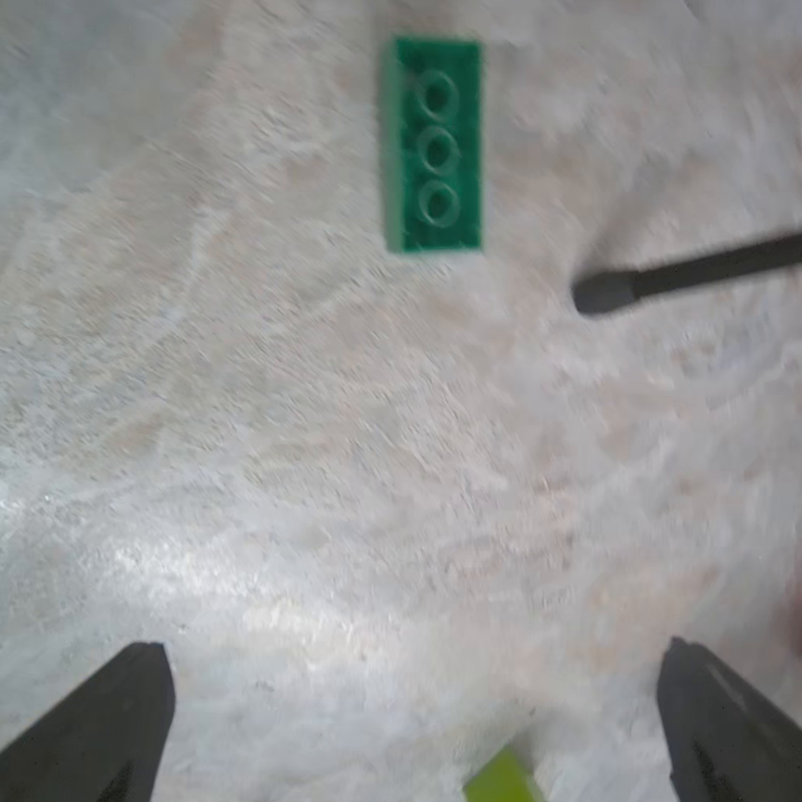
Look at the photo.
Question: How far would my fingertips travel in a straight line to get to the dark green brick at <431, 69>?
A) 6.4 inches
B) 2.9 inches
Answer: A)

